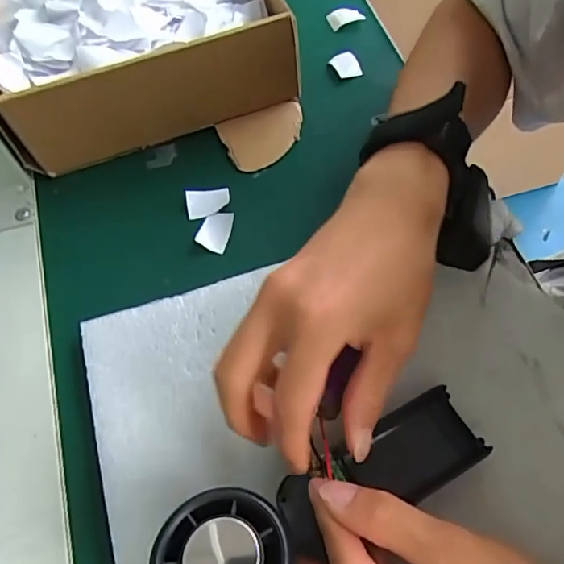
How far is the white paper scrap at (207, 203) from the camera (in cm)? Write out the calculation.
Edges: (185, 201), (229, 201)
Real size ≈ 3.1 cm
Size in the image = 229 - 185 = 44 px
Focal length ≈ 530 px
Depth = focal length · real size / size in the image = 530 · 3.1 / 44 = 37.3 cm
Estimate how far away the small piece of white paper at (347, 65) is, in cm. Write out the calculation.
Edges: (328, 64), (354, 55)
Real size ≈ 2.3 cm
Size in the image = √((354 - 328)² + (64 - 55)²) = 28 px
Depth = focal length · real size / size in the image = 530 · 2.3 / 28 = 43.5 cm
